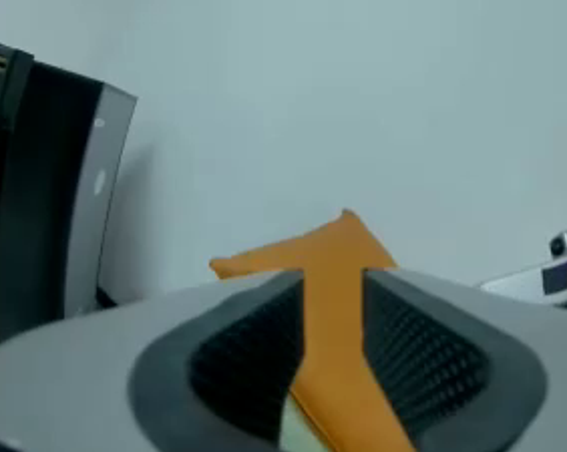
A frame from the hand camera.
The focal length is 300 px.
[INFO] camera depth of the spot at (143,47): 1095 millimeters
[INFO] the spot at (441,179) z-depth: 704 millimeters
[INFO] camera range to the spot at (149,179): 1115 millimeters
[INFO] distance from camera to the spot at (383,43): 715 millimeters
